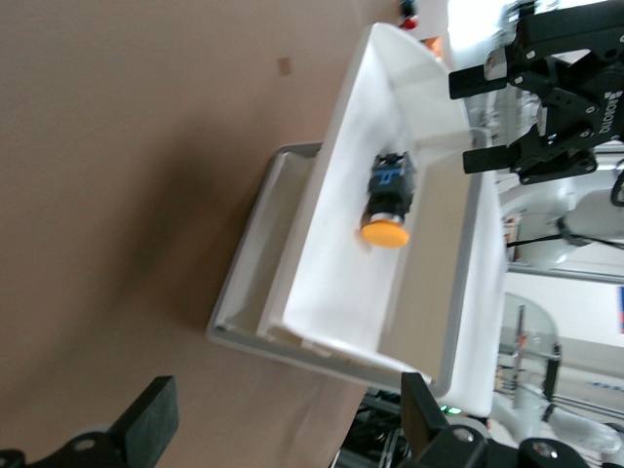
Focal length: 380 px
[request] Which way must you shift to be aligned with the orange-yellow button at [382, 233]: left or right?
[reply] right
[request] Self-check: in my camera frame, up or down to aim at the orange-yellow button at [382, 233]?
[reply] up
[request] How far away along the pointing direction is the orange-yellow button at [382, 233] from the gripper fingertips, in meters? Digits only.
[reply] 0.172
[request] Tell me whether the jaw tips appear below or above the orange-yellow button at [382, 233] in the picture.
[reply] below
